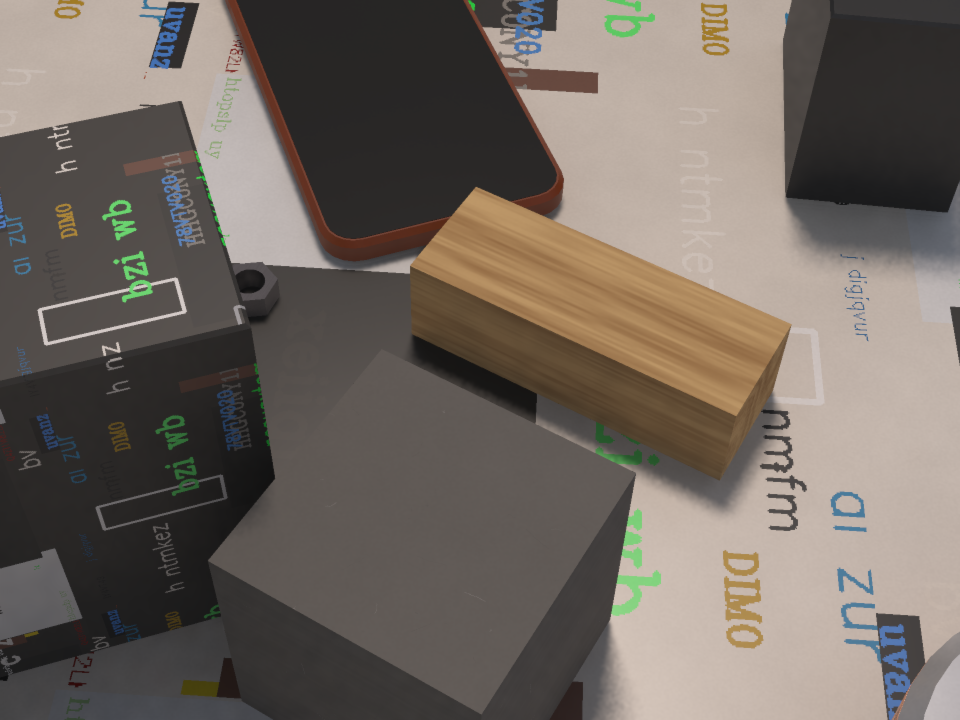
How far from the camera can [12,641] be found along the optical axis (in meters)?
0.314

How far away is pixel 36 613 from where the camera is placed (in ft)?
1.014

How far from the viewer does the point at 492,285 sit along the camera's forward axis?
362mm

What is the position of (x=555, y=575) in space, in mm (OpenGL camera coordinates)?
(14, -40, -275)

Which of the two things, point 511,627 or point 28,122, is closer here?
point 511,627

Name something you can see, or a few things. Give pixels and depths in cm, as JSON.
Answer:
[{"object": "block", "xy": [597, 330], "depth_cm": 35.4}]

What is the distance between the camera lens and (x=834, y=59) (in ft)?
1.240

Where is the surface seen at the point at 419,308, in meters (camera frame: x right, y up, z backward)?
(-0.015, 0.013, -0.376)

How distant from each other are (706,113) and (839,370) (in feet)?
0.321

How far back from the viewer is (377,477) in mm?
288

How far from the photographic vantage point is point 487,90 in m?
0.431

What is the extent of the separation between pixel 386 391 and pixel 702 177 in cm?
15.7

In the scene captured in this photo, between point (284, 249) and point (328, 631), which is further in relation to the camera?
point (284, 249)

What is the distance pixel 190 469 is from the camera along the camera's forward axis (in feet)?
0.946

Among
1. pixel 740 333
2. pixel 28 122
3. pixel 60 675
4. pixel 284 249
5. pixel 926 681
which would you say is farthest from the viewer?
pixel 28 122

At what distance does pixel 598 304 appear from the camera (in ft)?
1.176

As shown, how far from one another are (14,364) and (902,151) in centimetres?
24.6

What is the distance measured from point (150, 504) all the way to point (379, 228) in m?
0.127
